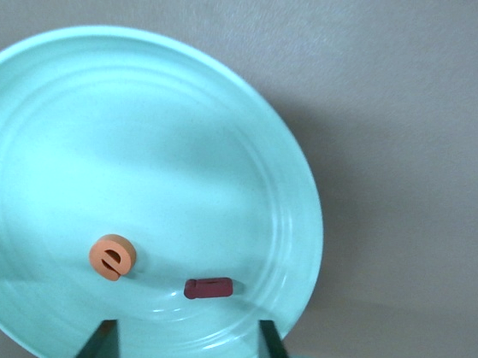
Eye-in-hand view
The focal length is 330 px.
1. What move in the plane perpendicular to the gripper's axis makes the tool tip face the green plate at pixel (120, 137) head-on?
3.4 centimetres to the left; 9.8 centimetres up
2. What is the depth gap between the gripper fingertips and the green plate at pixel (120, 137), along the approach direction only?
1.2 centimetres
